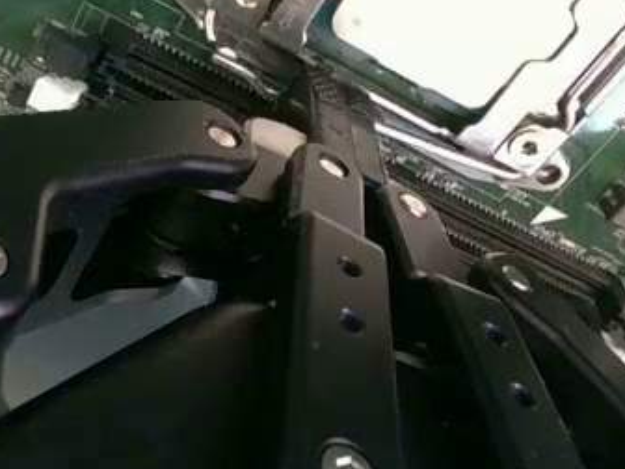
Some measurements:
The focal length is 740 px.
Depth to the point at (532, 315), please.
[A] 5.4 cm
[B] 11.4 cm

B

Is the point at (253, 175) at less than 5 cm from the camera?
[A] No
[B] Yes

A

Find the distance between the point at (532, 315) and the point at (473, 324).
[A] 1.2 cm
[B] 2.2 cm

B

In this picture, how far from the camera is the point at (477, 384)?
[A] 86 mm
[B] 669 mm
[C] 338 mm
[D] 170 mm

A

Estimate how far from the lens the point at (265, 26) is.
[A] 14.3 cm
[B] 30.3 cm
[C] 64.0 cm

A

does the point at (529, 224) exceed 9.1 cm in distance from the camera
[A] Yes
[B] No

A

